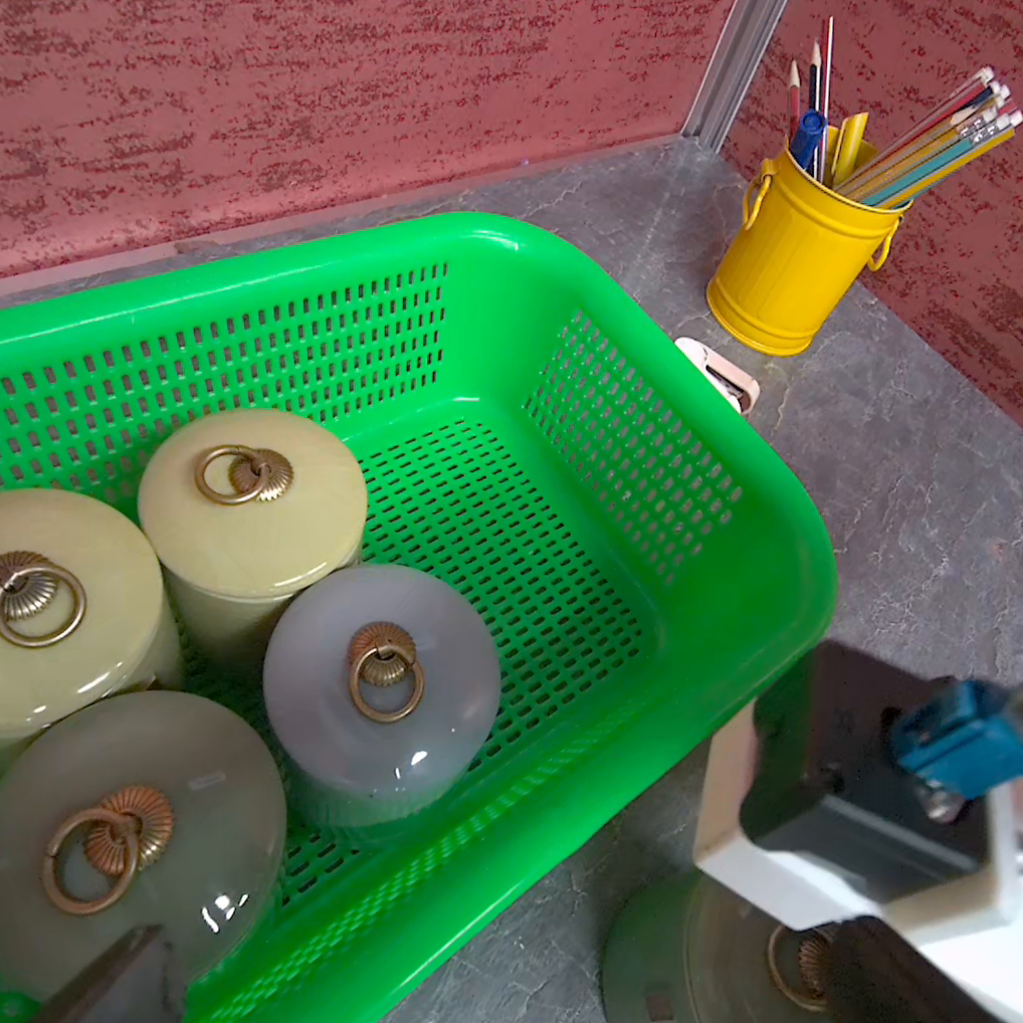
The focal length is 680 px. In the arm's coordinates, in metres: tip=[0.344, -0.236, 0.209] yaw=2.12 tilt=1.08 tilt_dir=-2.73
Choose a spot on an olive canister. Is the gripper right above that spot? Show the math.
Olive canister: at (19, 606)
Going straight down, the gripper lands at: (415, 1001)
Offset right in the image ~ -0.125 m
Offset up in the image ~ 0.094 m
Image right, in the arm's axes = (cos(yaw), sin(yaw)) = (cos(2.12), sin(2.12)) = (-0.522, 0.853)
Image up, in the arm's axes = (-sin(yaw), cos(yaw)) = (-0.853, -0.522)
Move = offset right * image right + offset up * image up = -0.125 * (-0.522, 0.853) + 0.094 * (-0.853, -0.522) = (-0.015, -0.156) m
Target = tip + move = (0.344, -0.236) + (-0.015, -0.156) = (0.329, -0.392) m
Length of the move = sqrt((-0.015)**2 + (-0.156)**2) = 0.157 m
Lined up (within 0.02 m)? 0.157 >= 0.02, so no
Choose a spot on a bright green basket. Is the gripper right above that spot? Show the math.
Bright green basket: at (575, 484)
Going straight down, the gripper lands at: (415, 1001)
Offset right in the image ~ 0.089 m
Offset up in the image ~ 0.250 m
Image right, in the arm's axes = (cos(yaw), sin(yaw)) = (cos(2.12), sin(2.12)) = (-0.522, 0.853)
Image up, in the arm's axes = (-sin(yaw), cos(yaw)) = (-0.853, -0.522)
Move = offset right * image right + offset up * image up = 0.089 * (-0.522, 0.853) + 0.250 * (-0.853, -0.522) = (-0.260, -0.055) m
Target = tip + move = (0.344, -0.236) + (-0.260, -0.055) = (0.084, -0.291) m
Length of the move = sqrt((-0.260)**2 + (-0.055)**2) = 0.266 m
Lined up (within 0.02 m)? 0.266 >= 0.02, so no
